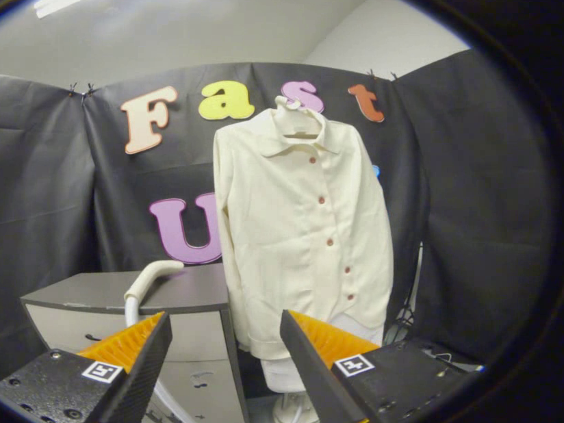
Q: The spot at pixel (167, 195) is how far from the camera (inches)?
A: 31.1 inches
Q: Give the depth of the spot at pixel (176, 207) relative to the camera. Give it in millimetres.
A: 802 millimetres
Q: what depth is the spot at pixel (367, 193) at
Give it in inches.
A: 19.5 inches
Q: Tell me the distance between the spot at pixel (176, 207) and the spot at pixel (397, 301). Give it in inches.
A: 47.4 inches
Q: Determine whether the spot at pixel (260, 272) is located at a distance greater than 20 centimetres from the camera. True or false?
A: true
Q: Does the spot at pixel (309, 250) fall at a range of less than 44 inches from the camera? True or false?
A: true
